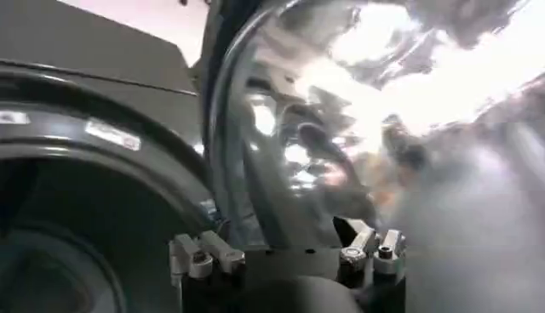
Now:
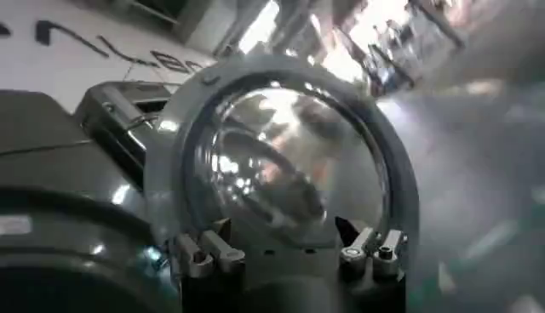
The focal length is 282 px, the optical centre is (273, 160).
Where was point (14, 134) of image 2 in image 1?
[146, 74]
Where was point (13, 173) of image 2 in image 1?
[138, 103]
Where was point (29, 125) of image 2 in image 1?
[158, 70]
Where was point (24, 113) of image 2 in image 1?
[157, 59]
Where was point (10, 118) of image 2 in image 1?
[148, 61]
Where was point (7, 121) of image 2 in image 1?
[145, 62]
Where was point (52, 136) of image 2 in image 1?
[170, 83]
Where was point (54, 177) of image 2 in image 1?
[163, 116]
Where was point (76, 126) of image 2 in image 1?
[188, 78]
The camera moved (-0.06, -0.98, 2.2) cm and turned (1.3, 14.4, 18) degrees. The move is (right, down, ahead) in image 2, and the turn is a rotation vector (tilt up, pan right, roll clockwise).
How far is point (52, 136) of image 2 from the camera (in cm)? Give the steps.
Match in image 1: (170, 83)
Lens distortion: small
With the camera's turn undone = (170, 83) rotated by (-1.3, -14.4, -18) degrees = (59, 132)
Disparity in x = 59 - 52 = 7 px, too small to triangulate
Estimated depth: about 46.3 cm
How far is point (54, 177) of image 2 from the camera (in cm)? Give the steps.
Match in image 1: (163, 116)
Lens distortion: small
With the camera's turn undone = (163, 116) rotated by (-1.3, -14.4, -18) degrees = (63, 170)
Disparity in x = 63 - 54 = 9 px, too small to triangulate
Estimated depth: about 40.8 cm
